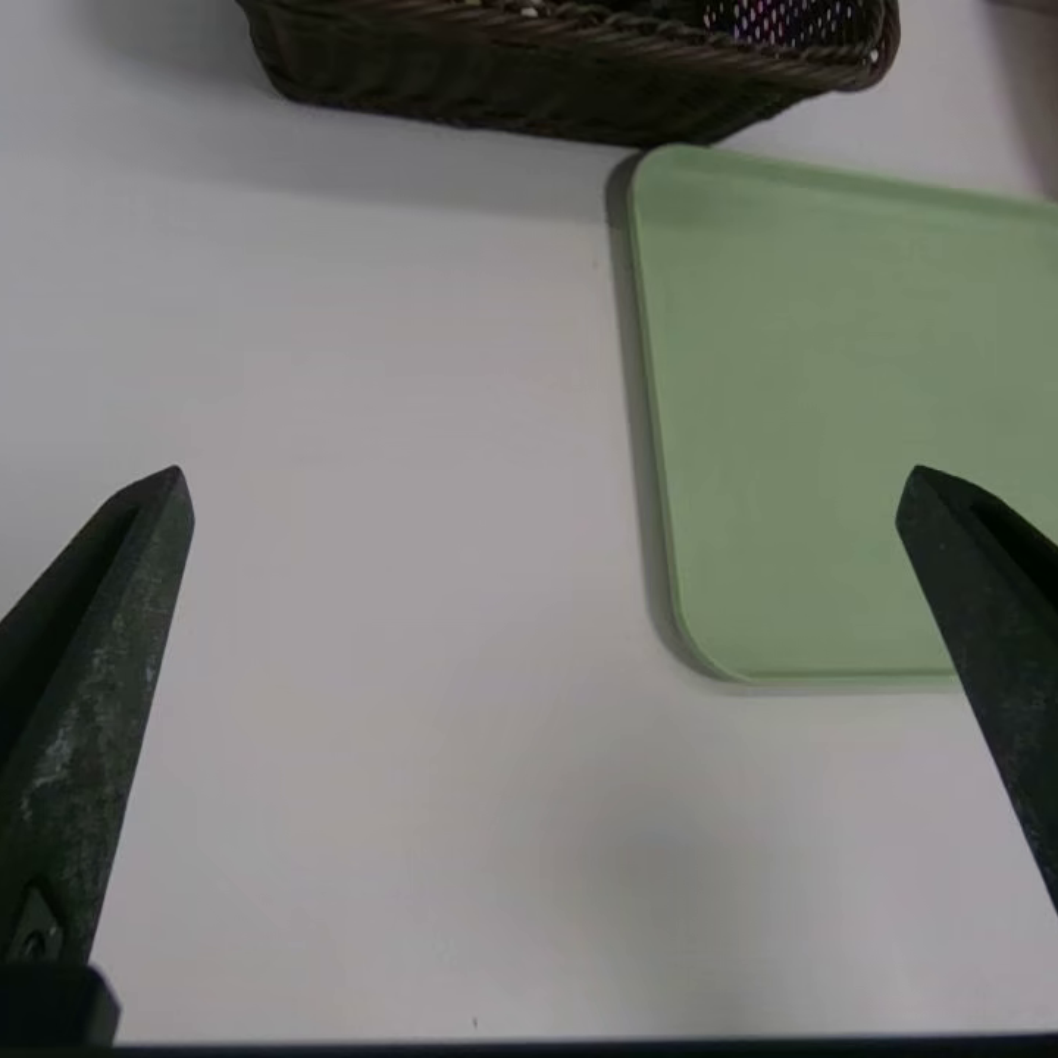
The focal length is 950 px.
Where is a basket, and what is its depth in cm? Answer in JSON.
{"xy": [613, 71], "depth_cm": 39.7}
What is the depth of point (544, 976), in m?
0.34
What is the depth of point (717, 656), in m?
0.40
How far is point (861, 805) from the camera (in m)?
0.39
